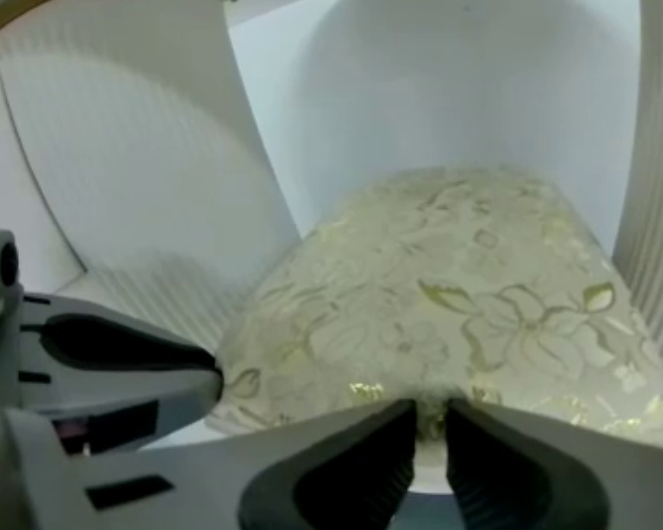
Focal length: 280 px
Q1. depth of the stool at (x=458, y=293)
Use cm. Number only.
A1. 12.2

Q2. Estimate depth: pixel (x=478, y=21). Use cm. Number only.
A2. 29.1

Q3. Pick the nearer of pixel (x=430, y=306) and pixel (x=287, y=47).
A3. pixel (x=430, y=306)

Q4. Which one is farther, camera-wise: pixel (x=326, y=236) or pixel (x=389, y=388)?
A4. pixel (x=326, y=236)

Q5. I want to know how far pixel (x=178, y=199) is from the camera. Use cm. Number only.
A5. 27.8

